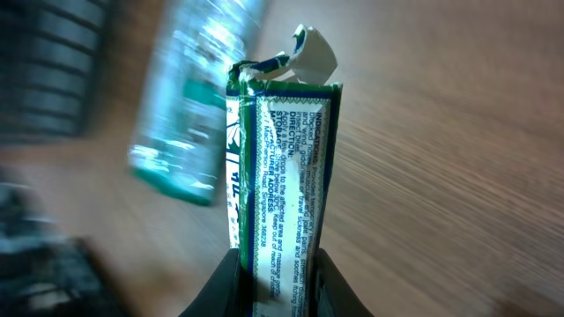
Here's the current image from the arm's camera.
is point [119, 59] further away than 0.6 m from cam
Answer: No
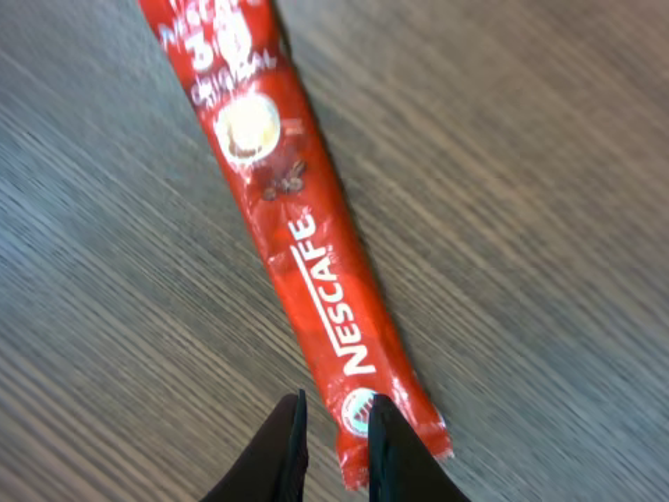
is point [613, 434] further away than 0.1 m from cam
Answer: Yes
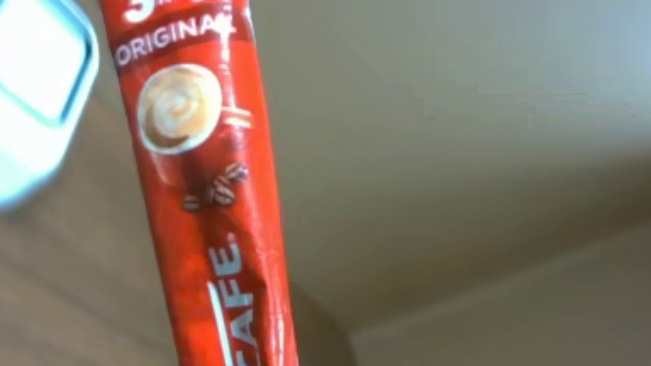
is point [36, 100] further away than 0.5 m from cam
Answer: No
